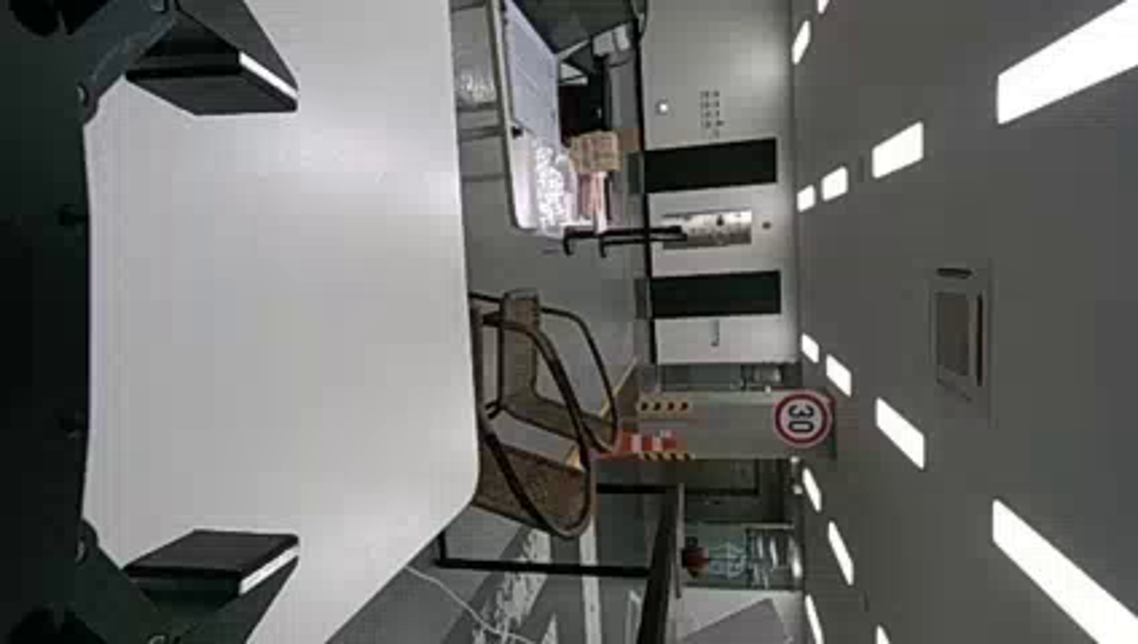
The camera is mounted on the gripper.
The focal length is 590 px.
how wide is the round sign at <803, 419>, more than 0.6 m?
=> nope
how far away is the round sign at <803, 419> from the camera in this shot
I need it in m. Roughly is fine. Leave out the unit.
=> 4.65
